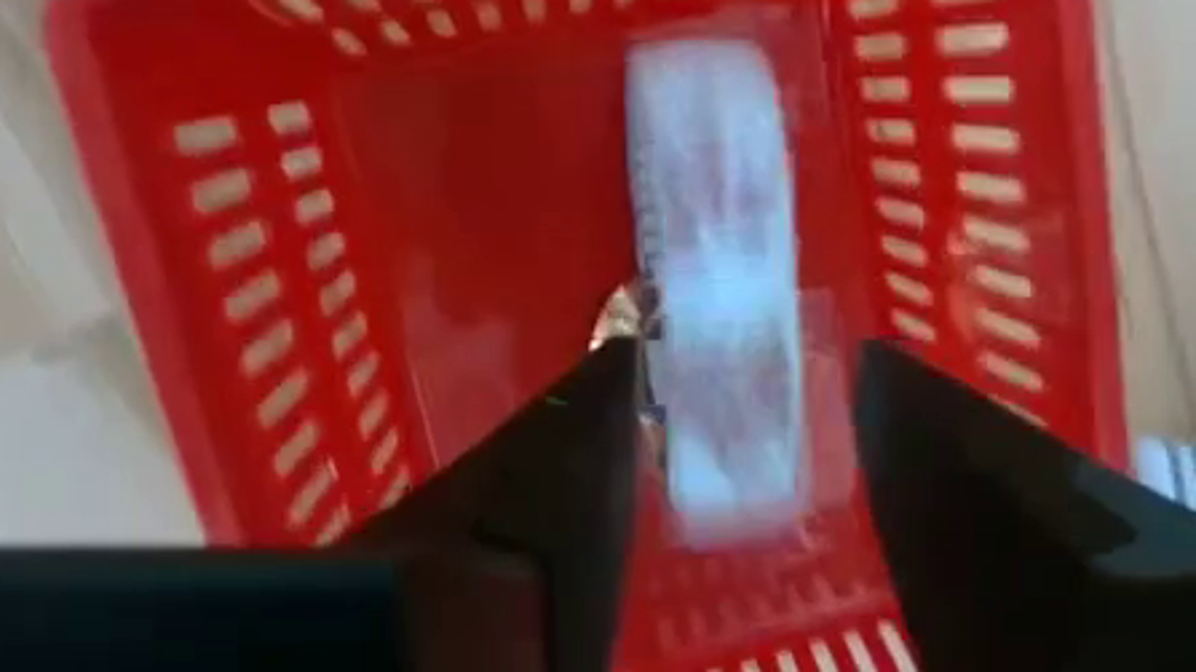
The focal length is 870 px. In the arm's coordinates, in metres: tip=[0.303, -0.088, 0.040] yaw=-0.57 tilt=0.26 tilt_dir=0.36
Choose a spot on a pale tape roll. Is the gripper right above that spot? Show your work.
Pale tape roll: pixel (721, 319)
Spot straight below the gripper: (728, 341)
Offset right in the picture ≈ -0.002 m
Offset up in the picture ≈ 0.003 m
Picture right, in the arm's axes = (cos(yaw), sin(yaw)) = (cos(-0.57), sin(-0.57)) = (0.842, -0.540)
Picture up, in the arm's axes = (-sin(yaw), cos(yaw)) = (0.540, 0.842)
Move = offset right * picture right + offset up * picture up = -0.002 * (0.842, -0.540) + 0.003 * (0.540, 0.842) = (0.000, 0.004) m
Goal = tip + move = (0.303, -0.088) + (0.000, 0.004) = (0.303, -0.084) m
Distance to move = sqrt(0.000^2 + 0.004^2) = 0.004 m
Lined up (within 0.02 m)? 0.004 < 0.02, so yes
